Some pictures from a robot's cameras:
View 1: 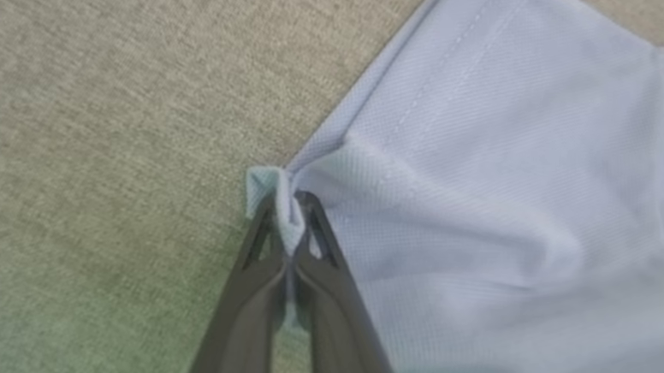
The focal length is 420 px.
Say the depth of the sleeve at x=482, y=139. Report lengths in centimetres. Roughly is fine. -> 12 centimetres.
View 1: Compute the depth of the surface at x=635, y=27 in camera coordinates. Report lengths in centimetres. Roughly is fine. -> 15 centimetres.
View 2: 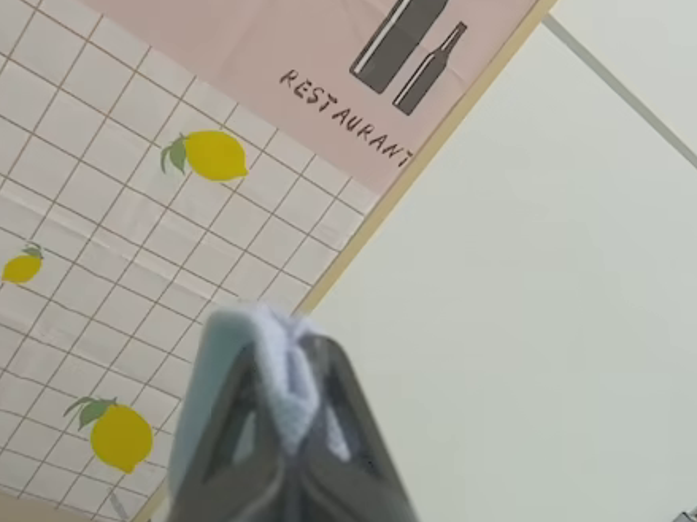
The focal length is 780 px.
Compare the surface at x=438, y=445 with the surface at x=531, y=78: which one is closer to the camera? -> The surface at x=531, y=78.
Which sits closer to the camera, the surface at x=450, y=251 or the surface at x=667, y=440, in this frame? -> The surface at x=450, y=251.
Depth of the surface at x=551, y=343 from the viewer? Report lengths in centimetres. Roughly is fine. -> 133 centimetres.
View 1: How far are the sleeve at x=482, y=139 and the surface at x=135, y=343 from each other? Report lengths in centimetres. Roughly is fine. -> 10 centimetres.
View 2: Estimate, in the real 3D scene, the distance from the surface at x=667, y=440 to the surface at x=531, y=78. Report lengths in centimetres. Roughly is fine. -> 85 centimetres.
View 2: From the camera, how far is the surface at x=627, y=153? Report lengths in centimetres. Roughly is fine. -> 119 centimetres.
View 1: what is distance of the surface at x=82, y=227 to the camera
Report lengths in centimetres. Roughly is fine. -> 9 centimetres.
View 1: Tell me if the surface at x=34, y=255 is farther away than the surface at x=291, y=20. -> Nope.
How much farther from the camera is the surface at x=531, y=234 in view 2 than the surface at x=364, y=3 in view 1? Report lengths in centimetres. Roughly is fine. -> 109 centimetres.
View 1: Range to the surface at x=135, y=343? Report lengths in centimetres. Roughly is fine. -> 9 centimetres.
